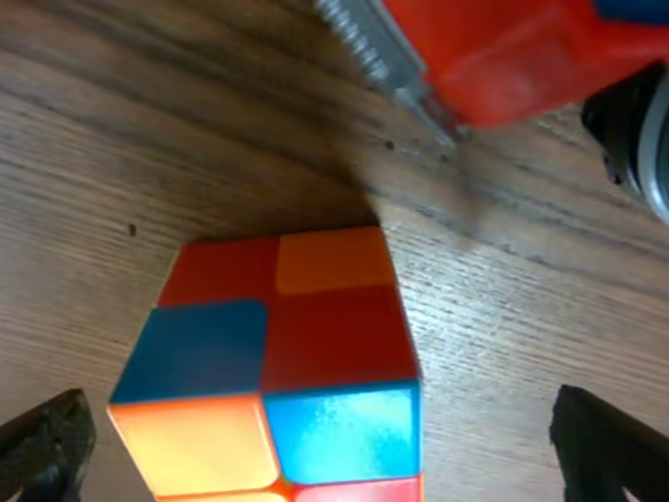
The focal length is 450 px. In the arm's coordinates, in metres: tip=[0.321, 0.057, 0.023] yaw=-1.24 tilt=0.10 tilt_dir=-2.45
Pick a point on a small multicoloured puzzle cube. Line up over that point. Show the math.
Small multicoloured puzzle cube: at (266, 398)
Going straight down, the gripper lands at: (310, 415)
Offset right in the image ≈ -0.007 m
Offset up in the image ≈ 0.023 m
Image right, in the arm's axes = (cos(yaw), sin(yaw)) = (cos(-1.24), sin(-1.24)) = (0.325, -0.946)
Image up, in the arm's axes = (-sin(yaw), cos(yaw)) = (0.946, 0.325)
Move = offset right × image right + offset up × image up = -0.007 × (0.325, -0.946) + 0.023 × (0.946, 0.325) = (0.019, 0.014) m
Goal = tip + move = (0.321, 0.057) + (0.019, 0.014) = (0.340, 0.071) m
Distance to move = √(0.019² + 0.014²) = 0.024 m
Lined up before moving (within 0.02 m)? 0.024 ≥ 0.02, so no
